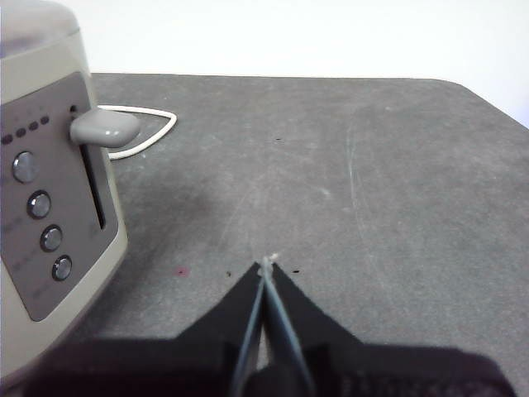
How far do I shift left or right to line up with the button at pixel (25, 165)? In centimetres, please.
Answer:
left 11.1 centimetres
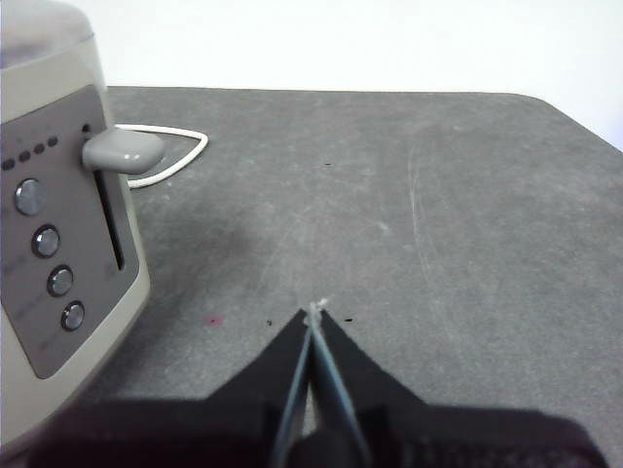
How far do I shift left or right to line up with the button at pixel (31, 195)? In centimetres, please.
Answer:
left 11.1 centimetres
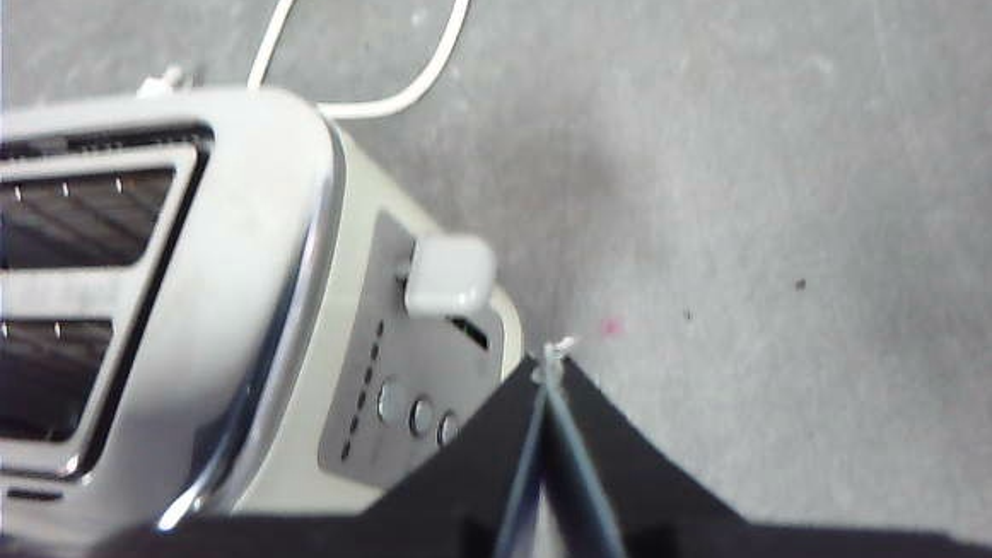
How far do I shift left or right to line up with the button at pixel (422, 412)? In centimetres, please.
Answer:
left 4.7 centimetres
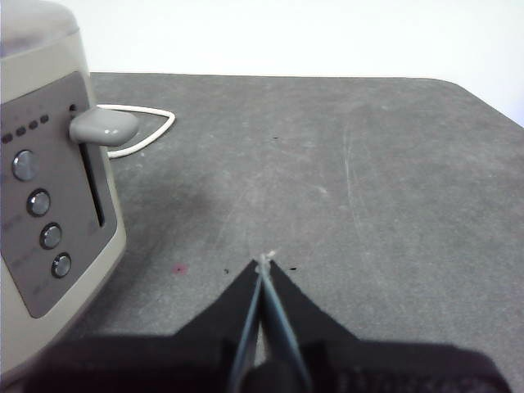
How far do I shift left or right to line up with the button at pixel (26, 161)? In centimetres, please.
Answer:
left 11.1 centimetres
